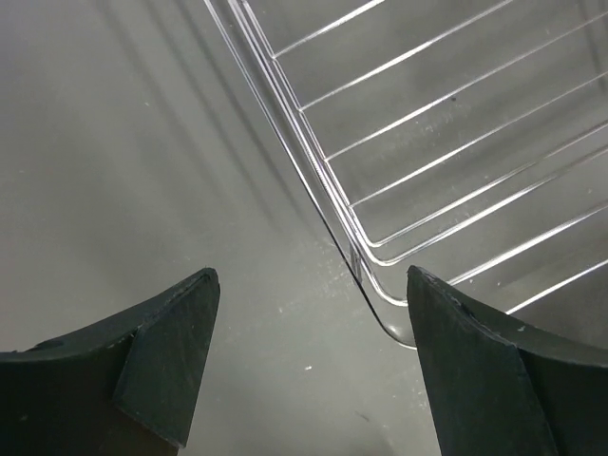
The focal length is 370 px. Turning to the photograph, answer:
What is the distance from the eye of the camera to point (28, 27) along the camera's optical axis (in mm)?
197

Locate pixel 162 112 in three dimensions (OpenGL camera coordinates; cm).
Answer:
(-8.5, 6.7, -21.4)

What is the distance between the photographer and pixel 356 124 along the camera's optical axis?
0.226 meters

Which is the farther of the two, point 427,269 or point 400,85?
point 427,269

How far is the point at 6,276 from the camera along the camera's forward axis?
229 mm

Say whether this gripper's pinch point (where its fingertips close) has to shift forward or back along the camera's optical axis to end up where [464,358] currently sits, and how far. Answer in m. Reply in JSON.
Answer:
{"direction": "back", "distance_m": 0.058}

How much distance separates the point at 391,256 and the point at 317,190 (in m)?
0.068

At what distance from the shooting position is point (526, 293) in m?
0.266

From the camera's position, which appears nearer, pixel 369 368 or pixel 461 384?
pixel 461 384

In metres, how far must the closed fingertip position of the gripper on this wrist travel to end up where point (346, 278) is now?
0.105

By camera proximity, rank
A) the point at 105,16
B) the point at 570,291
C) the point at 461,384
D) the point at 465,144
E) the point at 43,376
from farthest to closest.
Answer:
1. the point at 570,291
2. the point at 465,144
3. the point at 105,16
4. the point at 461,384
5. the point at 43,376

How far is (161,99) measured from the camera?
0.212m

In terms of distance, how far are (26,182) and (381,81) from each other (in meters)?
0.219

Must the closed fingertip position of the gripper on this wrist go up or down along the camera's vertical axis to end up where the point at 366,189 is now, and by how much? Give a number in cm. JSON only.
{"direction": "up", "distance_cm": 4.4}

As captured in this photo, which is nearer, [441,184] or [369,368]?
[441,184]

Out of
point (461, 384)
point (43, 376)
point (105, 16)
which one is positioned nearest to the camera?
point (43, 376)

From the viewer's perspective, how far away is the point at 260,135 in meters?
0.222

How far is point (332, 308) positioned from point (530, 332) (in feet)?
0.583

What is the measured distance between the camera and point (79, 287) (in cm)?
23.5

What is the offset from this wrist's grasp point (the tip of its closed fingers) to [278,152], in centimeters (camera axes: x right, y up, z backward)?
(-1.9, 6.5, -7.6)

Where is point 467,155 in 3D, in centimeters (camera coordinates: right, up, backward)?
(10.2, 4.7, -23.7)

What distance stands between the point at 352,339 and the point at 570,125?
0.664 feet

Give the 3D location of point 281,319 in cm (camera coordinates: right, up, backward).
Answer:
(-1.9, -6.2, -25.3)

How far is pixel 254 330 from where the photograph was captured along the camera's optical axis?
25.3 cm

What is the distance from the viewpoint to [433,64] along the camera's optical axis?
0.725 ft

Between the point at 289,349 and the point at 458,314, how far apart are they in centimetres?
18.3

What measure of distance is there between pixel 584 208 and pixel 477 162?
3.47 inches
